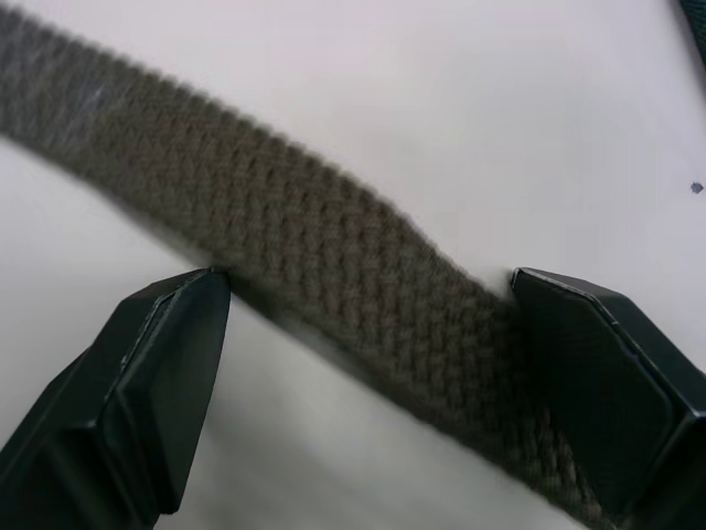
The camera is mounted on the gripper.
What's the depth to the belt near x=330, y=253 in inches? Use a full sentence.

In this image, the depth of the belt near x=330, y=253 is roughly 3 in.

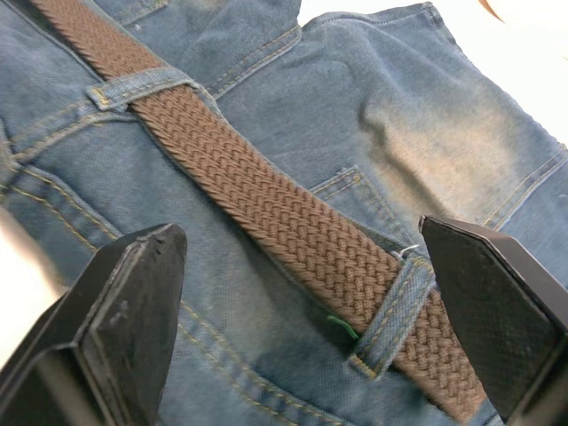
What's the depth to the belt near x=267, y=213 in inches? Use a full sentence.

In this image, the depth of the belt near x=267, y=213 is roughly 6 in.

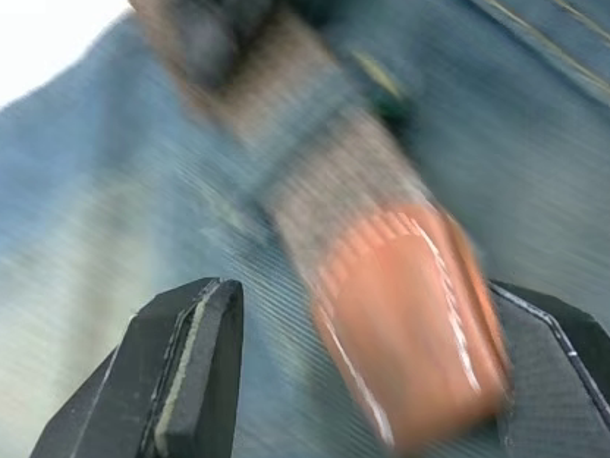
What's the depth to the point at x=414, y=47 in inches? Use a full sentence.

In this image, the depth of the point at x=414, y=47 is roughly 5 in.

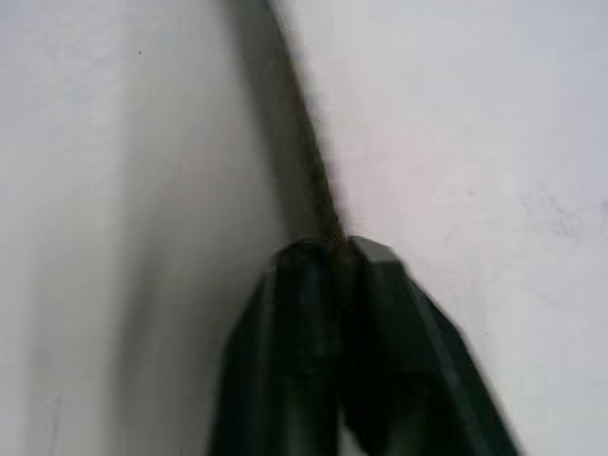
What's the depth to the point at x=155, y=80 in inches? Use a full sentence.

In this image, the depth of the point at x=155, y=80 is roughly 5 in.

